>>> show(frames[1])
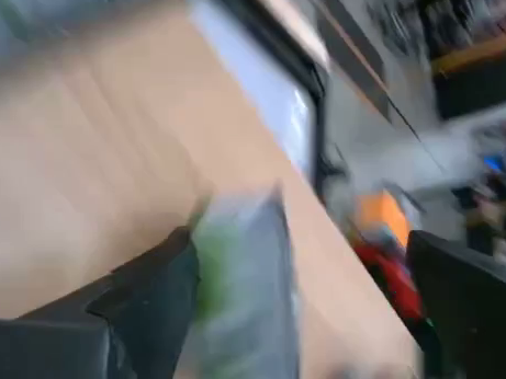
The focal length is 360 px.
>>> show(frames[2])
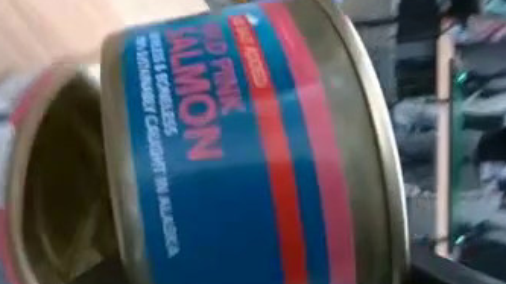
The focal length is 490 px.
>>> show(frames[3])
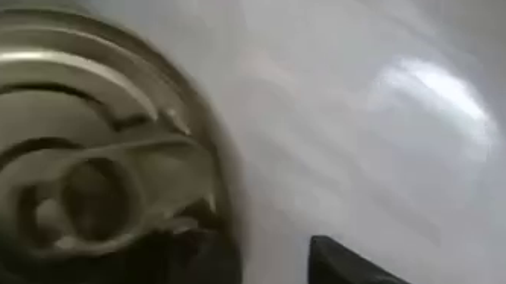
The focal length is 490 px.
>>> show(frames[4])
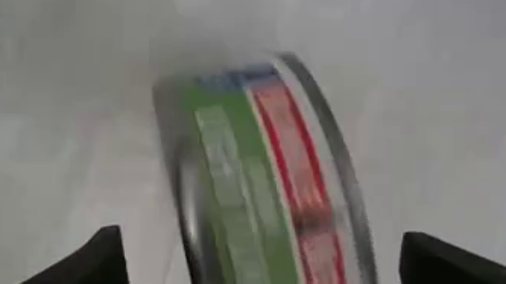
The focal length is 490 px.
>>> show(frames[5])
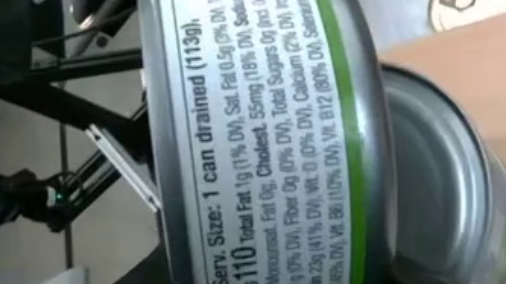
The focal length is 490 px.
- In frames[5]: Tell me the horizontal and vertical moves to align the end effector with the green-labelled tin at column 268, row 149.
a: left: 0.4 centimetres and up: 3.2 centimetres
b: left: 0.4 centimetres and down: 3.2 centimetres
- a
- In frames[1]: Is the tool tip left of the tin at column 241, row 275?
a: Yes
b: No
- b
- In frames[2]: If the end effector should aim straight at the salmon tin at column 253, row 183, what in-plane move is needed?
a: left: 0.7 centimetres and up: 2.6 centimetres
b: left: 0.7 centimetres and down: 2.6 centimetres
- a
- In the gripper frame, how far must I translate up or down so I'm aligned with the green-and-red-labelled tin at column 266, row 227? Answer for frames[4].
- Up: 1.5 centimetres
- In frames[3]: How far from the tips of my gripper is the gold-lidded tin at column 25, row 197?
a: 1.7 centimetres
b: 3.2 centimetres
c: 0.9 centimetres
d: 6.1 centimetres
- d
